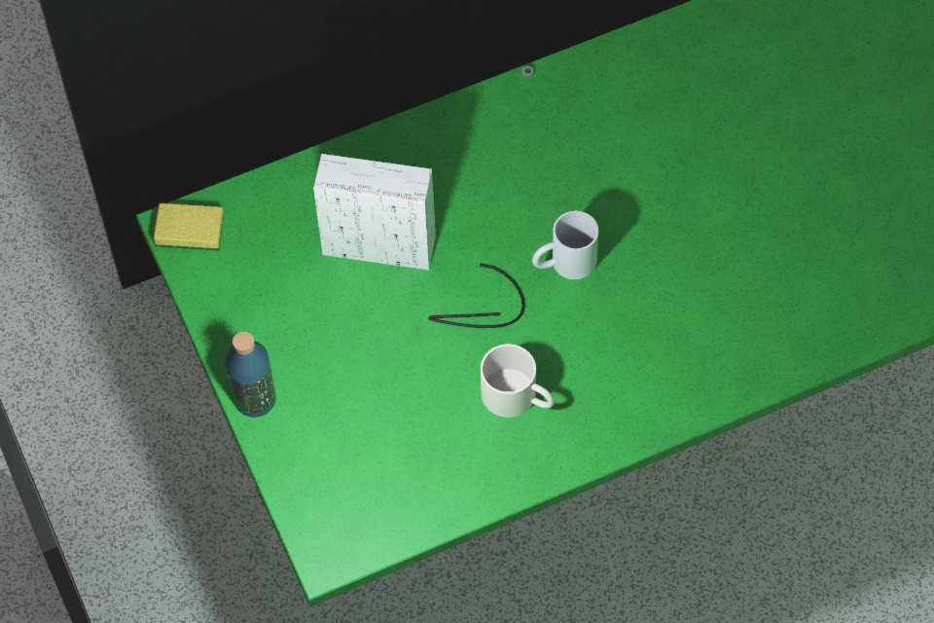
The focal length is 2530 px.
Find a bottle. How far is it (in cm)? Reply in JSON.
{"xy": [250, 376], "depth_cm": 359.4}
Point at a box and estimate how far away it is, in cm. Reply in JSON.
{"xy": [376, 211], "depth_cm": 369.0}
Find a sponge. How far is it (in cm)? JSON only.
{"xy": [189, 227], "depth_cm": 383.1}
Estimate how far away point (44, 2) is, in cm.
392.4
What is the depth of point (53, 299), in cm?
473.6
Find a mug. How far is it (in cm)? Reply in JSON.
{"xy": [571, 246], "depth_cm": 383.0}
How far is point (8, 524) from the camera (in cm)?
452.3
